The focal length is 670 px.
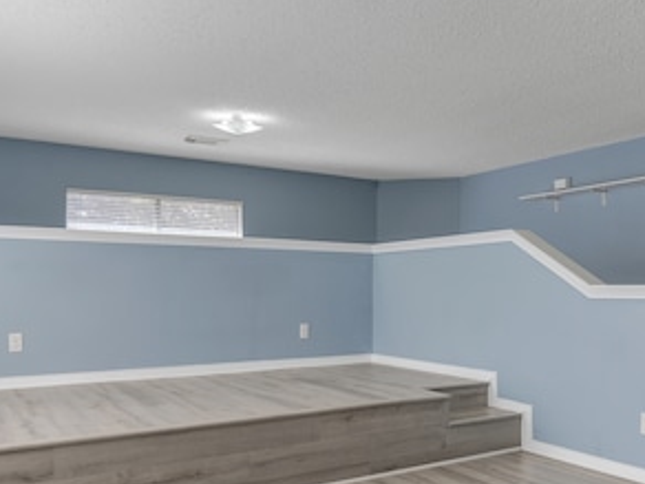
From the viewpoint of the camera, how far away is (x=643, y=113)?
4.97m

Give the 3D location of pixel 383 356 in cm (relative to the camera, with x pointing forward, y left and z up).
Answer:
(551, -52, -97)

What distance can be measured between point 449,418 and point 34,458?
228 centimetres

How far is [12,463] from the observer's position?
9.43 feet

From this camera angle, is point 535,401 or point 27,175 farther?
point 27,175

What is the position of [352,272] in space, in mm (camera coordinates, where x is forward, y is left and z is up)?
(5640, -273, -273)

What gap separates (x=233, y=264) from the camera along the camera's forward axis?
525 centimetres

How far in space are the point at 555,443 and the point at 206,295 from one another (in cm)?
274

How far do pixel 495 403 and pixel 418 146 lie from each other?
279 cm

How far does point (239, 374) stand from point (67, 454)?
2165 millimetres

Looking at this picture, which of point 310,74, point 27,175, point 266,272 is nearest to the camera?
point 310,74

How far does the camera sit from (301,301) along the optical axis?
5.44m

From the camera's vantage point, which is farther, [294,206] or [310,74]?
[294,206]

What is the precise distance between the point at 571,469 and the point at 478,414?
735mm

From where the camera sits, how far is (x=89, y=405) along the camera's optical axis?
3.87 metres

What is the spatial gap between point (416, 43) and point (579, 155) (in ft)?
10.6

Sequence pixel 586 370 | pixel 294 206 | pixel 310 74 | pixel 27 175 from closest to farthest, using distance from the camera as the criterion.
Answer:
pixel 586 370, pixel 310 74, pixel 27 175, pixel 294 206

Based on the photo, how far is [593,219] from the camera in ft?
20.0

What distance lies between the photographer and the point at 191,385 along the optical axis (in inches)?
181

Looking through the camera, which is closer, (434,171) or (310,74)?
(310,74)

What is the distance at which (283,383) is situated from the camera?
4.58 metres

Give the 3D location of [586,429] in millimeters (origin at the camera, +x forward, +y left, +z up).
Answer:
(3638, -1543, -1093)

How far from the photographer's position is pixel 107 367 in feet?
15.7
